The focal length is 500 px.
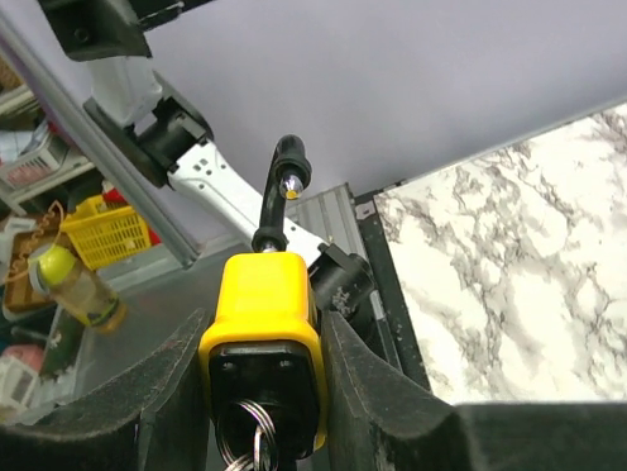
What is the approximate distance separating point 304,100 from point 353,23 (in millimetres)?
124

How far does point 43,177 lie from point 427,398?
246.1 cm

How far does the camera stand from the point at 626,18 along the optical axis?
0.70m

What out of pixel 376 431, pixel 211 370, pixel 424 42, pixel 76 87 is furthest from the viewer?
pixel 424 42

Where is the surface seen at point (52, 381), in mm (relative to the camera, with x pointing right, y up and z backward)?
(-430, -240, -784)

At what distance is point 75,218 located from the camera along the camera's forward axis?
1.92 m

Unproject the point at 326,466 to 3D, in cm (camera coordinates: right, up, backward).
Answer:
(1.4, -25.3, -53.3)

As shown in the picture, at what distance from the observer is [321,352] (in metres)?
0.12

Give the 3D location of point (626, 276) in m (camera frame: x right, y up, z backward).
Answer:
(0.345, -0.046, -0.557)

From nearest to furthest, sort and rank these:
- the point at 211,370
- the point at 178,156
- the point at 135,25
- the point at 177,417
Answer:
the point at 177,417 < the point at 211,370 < the point at 135,25 < the point at 178,156

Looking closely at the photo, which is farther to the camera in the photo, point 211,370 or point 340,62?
point 340,62

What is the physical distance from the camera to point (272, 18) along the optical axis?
25.33 inches

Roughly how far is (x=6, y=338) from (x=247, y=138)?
1.74 m

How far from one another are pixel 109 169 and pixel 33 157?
1697 millimetres

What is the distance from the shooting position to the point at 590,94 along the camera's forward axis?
2.544 feet

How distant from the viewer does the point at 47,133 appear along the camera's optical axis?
212.3 centimetres

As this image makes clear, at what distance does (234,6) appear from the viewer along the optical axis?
0.63 m

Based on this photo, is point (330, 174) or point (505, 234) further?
point (330, 174)

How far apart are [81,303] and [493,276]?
0.60 meters

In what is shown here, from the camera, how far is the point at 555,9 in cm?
68.2

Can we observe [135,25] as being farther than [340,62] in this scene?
No

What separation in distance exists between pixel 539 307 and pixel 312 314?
1.688ft

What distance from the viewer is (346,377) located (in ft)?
0.31
